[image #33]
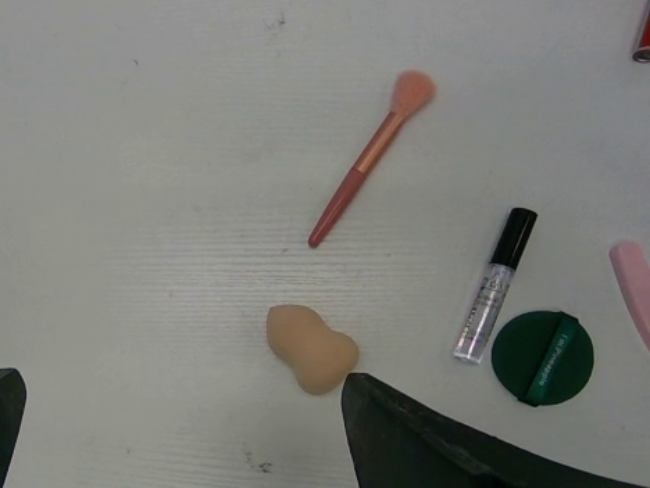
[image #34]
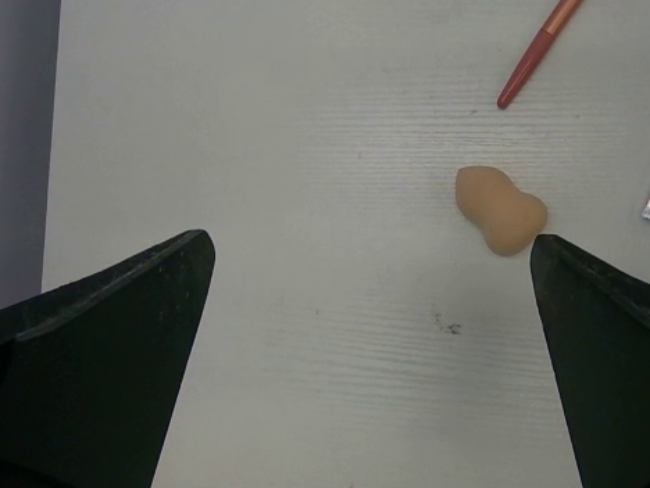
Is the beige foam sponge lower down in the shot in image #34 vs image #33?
No.

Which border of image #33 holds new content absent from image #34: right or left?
Right.

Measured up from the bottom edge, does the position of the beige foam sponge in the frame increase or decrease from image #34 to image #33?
Decrease.

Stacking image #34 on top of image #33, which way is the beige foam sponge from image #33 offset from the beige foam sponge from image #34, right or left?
Left.

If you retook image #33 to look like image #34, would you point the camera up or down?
Down.

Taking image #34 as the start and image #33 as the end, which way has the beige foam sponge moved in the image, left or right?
Left.

